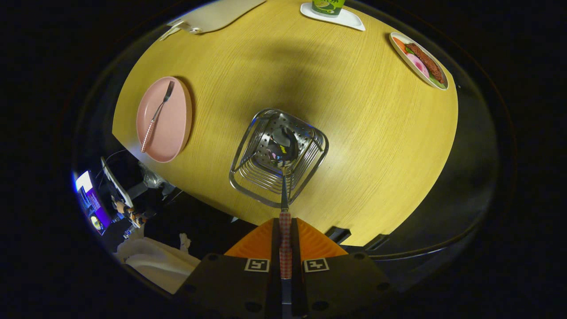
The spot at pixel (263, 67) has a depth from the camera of 0.183m.
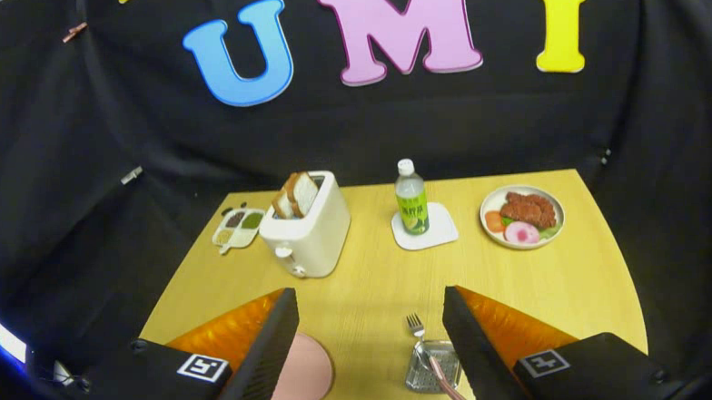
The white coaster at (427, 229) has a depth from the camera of 0.662m.
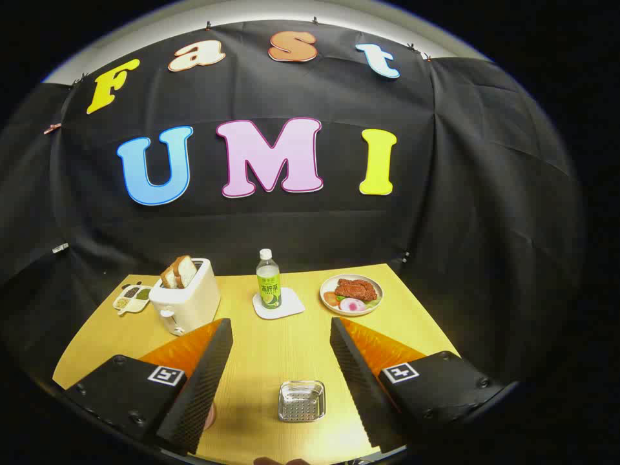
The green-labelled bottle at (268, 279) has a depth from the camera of 0.533m.
